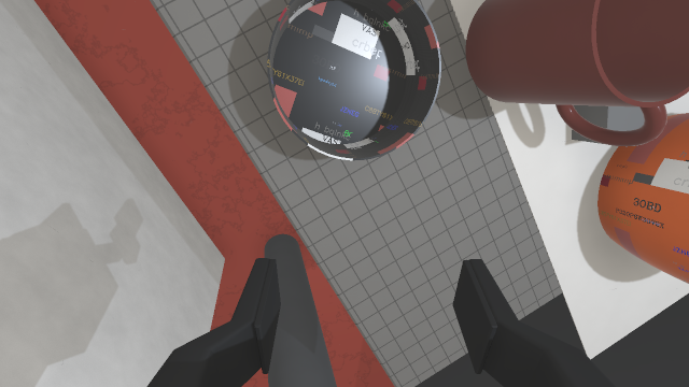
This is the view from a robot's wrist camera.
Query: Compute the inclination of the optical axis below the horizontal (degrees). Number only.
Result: 70
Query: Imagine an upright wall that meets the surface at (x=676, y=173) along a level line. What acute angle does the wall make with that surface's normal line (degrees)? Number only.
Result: 88
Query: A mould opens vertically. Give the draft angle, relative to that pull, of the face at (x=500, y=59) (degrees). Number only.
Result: 0
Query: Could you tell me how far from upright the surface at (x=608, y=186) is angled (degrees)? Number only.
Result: 12
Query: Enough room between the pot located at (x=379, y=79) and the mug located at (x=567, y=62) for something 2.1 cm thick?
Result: Yes.
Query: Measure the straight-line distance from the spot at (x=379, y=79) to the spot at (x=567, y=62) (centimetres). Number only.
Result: 11.3
